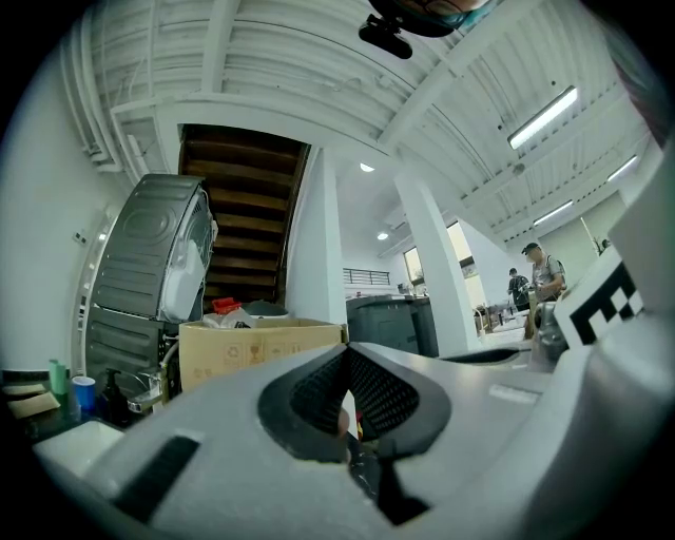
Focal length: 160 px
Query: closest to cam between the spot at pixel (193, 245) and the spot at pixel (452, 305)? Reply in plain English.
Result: Of the two, the spot at pixel (193, 245) and the spot at pixel (452, 305), the one nearest the camera is the spot at pixel (193, 245).
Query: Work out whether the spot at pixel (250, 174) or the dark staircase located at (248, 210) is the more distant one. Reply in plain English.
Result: Depth comparison of the spot at pixel (250, 174) and the dark staircase located at (248, 210): the farther is the dark staircase located at (248, 210).
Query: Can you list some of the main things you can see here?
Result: Stairs, stacked grey machines, cardboard box, cup, bottles, bins, people, ceiling lights
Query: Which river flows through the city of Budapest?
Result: The Danube
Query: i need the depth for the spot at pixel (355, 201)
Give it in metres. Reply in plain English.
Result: The spot at pixel (355, 201) is at a depth of 5.12 m.
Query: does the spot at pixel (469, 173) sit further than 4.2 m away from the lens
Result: No.
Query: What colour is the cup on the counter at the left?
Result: The cup is blue.
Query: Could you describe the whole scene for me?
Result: This is a wide fisheye view of a bright indoor space with white walls and a white beamed ceiling, seen over a pale gripper. Stacked grey machines and an open cardboard box stand near the underside of a staircase on the left. A couple of people are standing in the background on the right.
